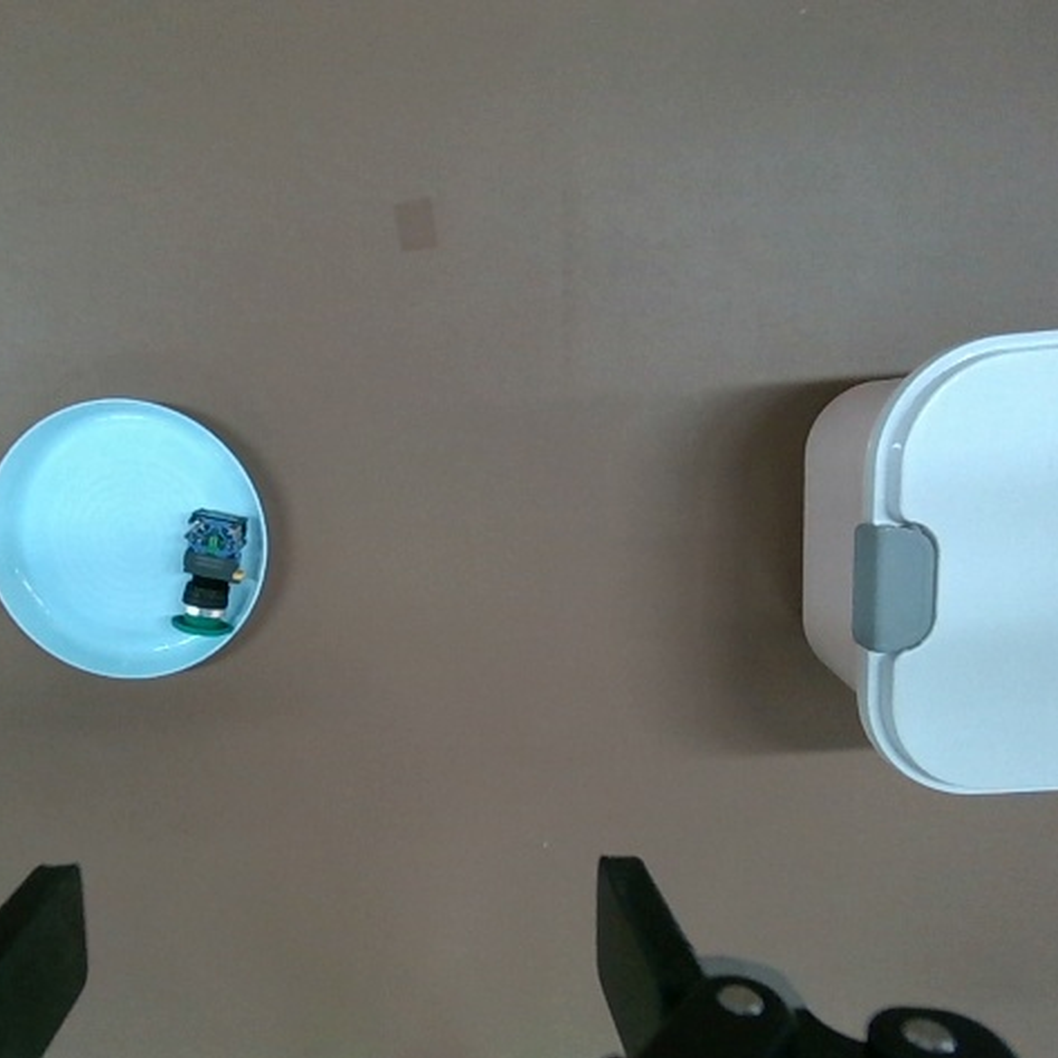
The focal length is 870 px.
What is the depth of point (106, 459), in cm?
57.3
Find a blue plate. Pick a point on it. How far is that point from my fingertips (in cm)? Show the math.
Where the fingertips would meet: at (346, 874), depth ~ 16.4 cm
Blue plate: at (92, 497), depth ~ 57.8 cm
Forward = object depth - fingertip depth = 57.8 - 16.4 = 41.4 cm
Right of the fingertips ~ -19.5 cm
Down from the fingertips ~ -9.5 cm
Distance = sqrt(forward**2 + right**2 + down**2) = sqrt(41.4**2 + (-19.5)**2 + (-9.5)**2) = 46.7 cm
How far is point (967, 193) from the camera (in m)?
0.541
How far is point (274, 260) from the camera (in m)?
0.550
